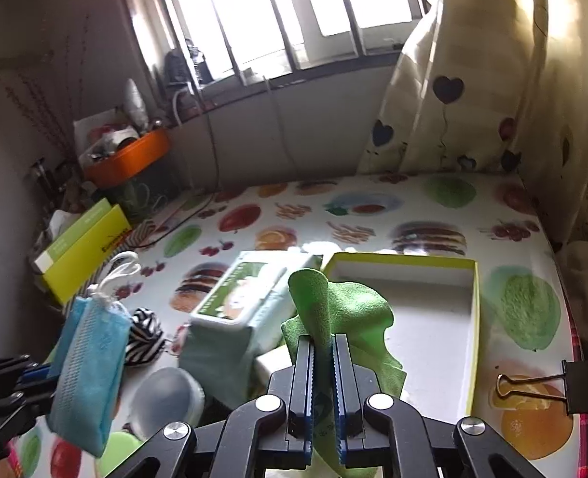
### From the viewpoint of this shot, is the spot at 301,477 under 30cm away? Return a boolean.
True

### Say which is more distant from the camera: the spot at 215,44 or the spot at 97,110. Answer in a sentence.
Between the spot at 97,110 and the spot at 215,44, the one that lies farther from the camera is the spot at 97,110.

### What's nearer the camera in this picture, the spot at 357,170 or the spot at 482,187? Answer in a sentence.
Between the spot at 357,170 and the spot at 482,187, the one closer to the camera is the spot at 482,187.

